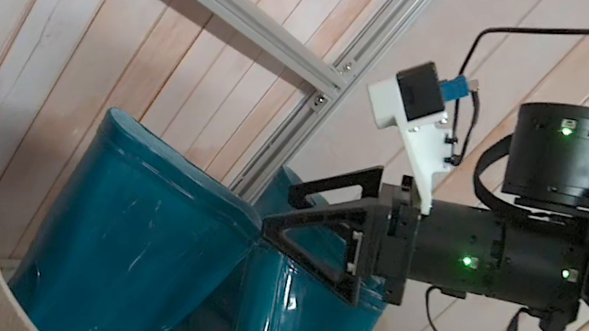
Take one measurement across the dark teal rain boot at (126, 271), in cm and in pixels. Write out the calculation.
Physical span ≈ 14.0 cm
Edges: (49, 214), (186, 315)
Span in pixels = √((186 − 49)² + (315 − 214)²) = 170 px
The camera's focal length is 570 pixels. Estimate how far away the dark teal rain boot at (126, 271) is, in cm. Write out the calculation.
Distance from the camera = focal length × physical span ÷ span in pixels = 570 × 14.0 ÷ 170 = 46.9 cm
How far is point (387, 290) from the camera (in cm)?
37.0
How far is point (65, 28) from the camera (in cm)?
52.6
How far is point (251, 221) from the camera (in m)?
0.464
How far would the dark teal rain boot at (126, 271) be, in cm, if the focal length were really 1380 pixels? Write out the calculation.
Distance from the camera = focal length × physical span ÷ span in pixels = 1380 × 14.0 ÷ 170 = 113.6 cm
